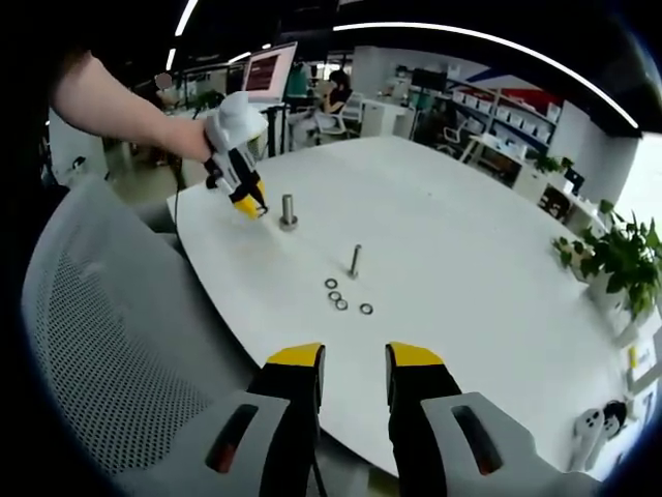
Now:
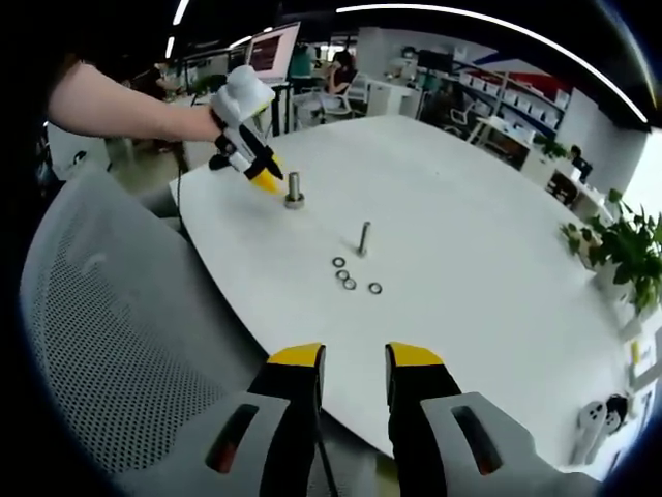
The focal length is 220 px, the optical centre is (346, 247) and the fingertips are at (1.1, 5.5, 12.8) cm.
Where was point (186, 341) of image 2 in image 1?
[182, 356]
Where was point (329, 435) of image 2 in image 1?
[322, 451]
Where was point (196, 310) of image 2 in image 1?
[191, 326]
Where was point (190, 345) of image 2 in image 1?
[185, 359]
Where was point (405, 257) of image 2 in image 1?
[396, 278]
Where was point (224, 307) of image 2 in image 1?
[220, 325]
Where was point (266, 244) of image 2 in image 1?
[259, 267]
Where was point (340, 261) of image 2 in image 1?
[332, 283]
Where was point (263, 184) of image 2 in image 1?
[244, 210]
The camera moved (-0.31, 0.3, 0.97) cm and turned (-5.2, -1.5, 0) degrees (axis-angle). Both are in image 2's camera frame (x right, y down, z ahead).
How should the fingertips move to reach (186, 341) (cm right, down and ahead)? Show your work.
In image 1: (182, 356)
Lens distortion: too large to triangulate
Depth by eye ≈ 17.7 cm
Right of the camera ≈ -17.6 cm
Down from the camera ≈ 10.3 cm
Offset = (right, down, depth) - fingertips = (-17.6, 10.3, 17.7) - (1.1, 5.5, 12.8) = (-18.7, 4.8, 4.9) cm
Between the fingers? no
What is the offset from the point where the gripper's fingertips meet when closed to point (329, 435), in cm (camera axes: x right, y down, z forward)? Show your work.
In image 1: (322, 451)
Lens distortion: too large to triangulate
Depth by eye ≈ 15.8 cm
Right of the camera ≈ -1.7 cm
Down from the camera ≈ 18.7 cm
Offset = (right, down, depth) - fingertips = (-1.7, 18.7, 15.8) - (1.1, 5.5, 12.8) = (-2.8, 13.2, 3.0) cm
Between the fingers? no
